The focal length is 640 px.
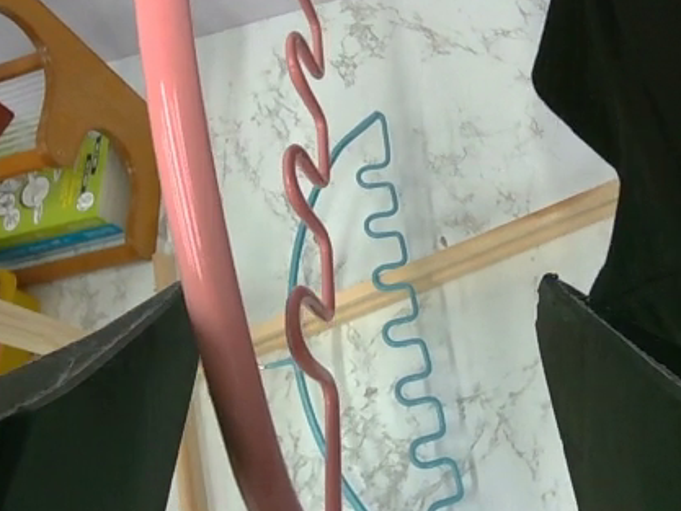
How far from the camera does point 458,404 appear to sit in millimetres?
536

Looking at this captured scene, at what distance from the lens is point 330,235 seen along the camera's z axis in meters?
0.639

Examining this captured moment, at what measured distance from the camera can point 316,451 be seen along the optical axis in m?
0.563

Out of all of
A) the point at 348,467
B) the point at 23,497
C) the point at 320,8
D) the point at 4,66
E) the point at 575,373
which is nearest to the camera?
the point at 23,497

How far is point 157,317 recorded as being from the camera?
0.122m

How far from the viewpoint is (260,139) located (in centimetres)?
71.9

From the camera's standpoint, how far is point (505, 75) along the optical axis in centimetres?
63.9

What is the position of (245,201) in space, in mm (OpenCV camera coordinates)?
(-101, -59, 692)

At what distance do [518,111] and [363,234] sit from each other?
0.197 m

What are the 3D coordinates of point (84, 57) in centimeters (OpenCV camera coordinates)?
(-25.7, -19.9, 64.1)

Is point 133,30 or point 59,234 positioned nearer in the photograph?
point 59,234

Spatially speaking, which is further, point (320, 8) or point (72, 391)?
point (320, 8)

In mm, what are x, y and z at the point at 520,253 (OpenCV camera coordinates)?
(161, -2, 564)

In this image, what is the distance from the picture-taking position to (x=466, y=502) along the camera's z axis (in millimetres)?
506

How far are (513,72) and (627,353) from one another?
1.949 ft

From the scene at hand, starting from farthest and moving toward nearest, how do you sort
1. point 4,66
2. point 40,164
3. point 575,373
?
1. point 4,66
2. point 40,164
3. point 575,373

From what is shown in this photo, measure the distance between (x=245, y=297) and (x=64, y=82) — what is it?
0.269m

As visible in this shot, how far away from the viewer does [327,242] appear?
62.0cm

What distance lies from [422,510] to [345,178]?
321 mm

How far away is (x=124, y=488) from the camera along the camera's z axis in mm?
108

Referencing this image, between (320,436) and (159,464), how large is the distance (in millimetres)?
455

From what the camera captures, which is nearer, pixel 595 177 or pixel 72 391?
pixel 72 391
